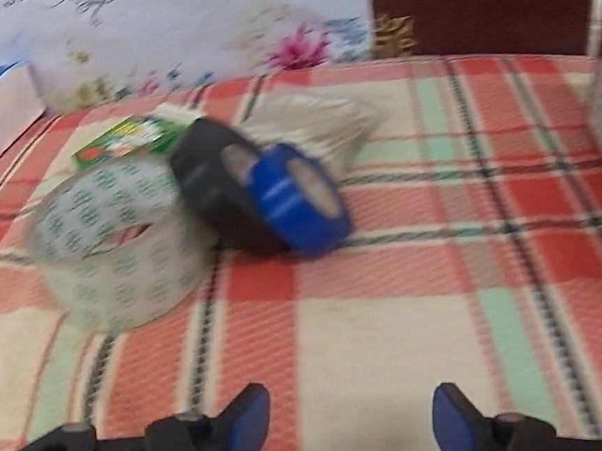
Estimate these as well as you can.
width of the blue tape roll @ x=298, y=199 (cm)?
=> About 5.5 cm.
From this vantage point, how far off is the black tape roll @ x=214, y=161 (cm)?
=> About 22.6 cm.
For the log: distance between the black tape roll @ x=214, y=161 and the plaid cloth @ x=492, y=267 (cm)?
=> About 13.8 cm.
